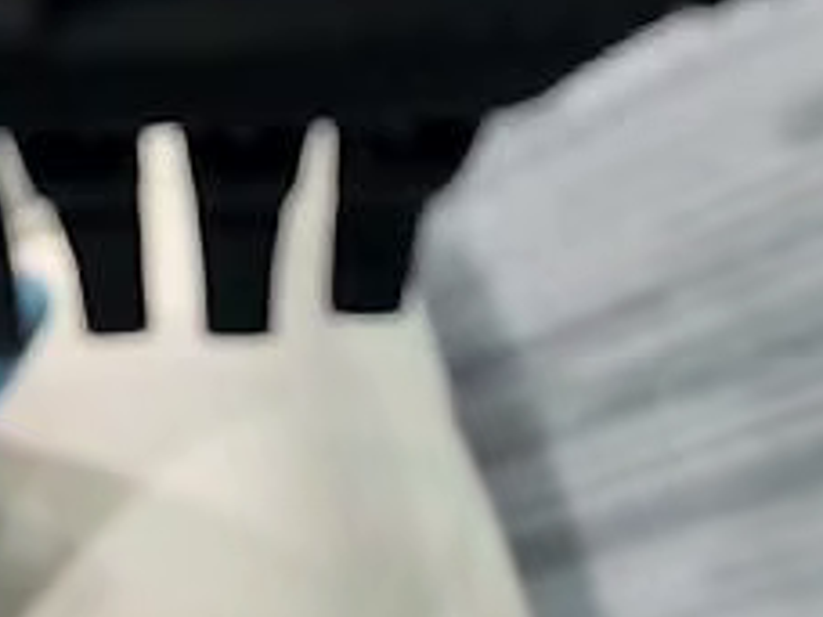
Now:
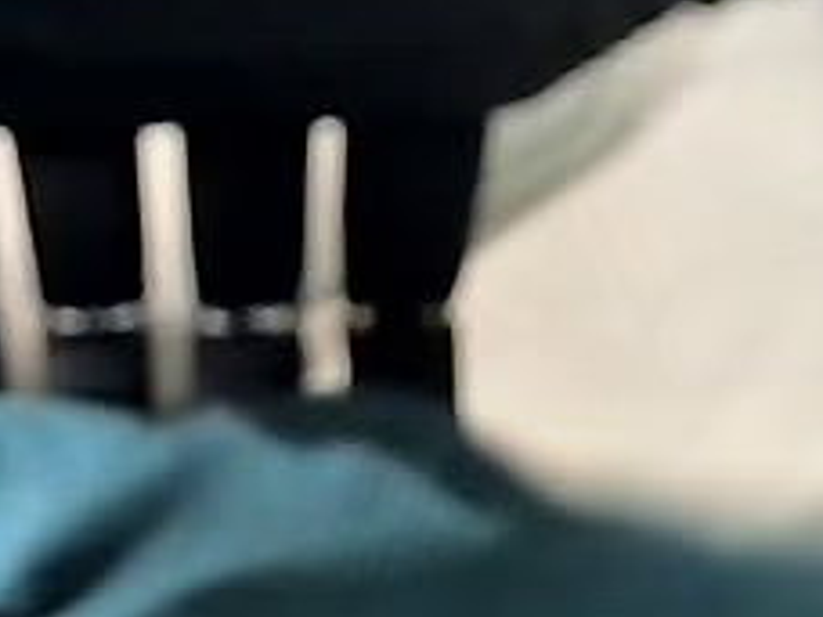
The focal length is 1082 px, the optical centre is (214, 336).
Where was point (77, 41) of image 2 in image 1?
on the gripper
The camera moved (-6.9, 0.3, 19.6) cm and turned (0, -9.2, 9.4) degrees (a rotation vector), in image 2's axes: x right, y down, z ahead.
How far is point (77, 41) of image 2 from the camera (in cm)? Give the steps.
In image 1: it moves with the camera, so can't triangulate
Depth ≈ 6.4 cm
